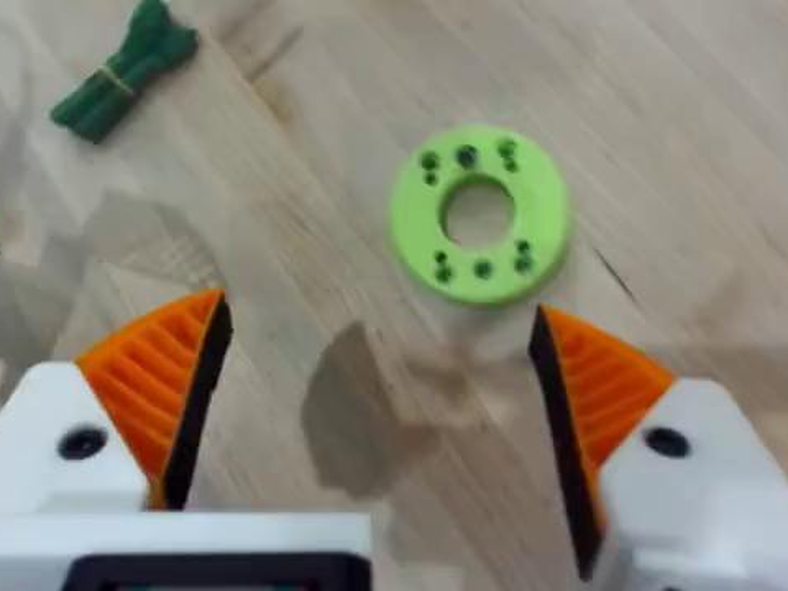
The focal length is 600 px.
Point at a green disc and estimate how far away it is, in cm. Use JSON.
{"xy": [478, 214], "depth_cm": 31.8}
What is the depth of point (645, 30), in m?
0.32
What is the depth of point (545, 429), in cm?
29.9
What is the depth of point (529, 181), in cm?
29.9
